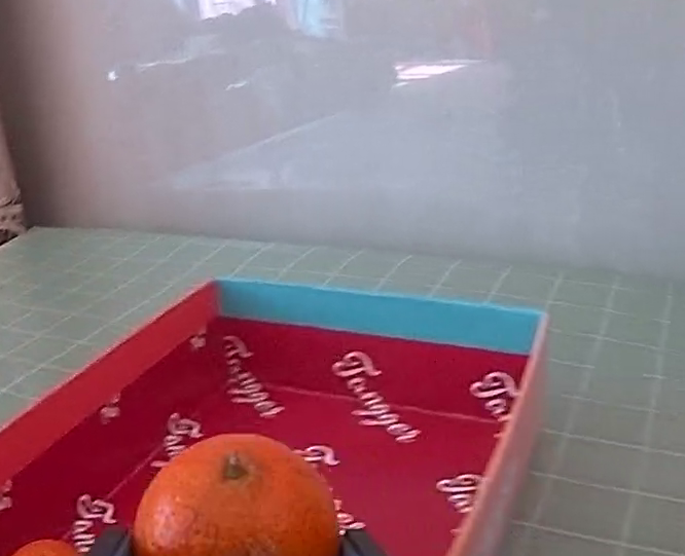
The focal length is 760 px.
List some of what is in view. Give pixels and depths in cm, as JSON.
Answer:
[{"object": "table", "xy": [668, 366], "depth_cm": 37.8}, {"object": "big orange", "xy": [238, 535], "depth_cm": 10.8}, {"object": "box", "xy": [40, 428], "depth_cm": 26.7}]

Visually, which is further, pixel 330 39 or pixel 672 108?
pixel 330 39

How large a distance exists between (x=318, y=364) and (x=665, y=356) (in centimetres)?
18.9

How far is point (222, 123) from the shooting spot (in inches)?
25.00

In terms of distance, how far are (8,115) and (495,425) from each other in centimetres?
62.8

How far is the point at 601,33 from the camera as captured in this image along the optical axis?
0.478 meters

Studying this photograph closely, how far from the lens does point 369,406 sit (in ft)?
1.178

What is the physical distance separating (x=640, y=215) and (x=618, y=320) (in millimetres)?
110

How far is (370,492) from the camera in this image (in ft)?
0.975

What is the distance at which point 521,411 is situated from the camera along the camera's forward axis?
0.851 ft

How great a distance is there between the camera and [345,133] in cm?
58.9

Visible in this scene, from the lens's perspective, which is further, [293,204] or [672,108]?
[293,204]

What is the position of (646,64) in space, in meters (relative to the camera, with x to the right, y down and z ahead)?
(0.205, -0.145, 0.471)

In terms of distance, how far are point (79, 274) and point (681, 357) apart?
1.404ft

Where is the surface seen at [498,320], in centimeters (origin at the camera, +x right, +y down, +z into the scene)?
(6.7, 1.7, 32.6)

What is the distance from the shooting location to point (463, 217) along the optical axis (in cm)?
56.8

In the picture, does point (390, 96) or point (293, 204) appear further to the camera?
point (293, 204)

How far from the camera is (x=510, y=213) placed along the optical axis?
1.803ft
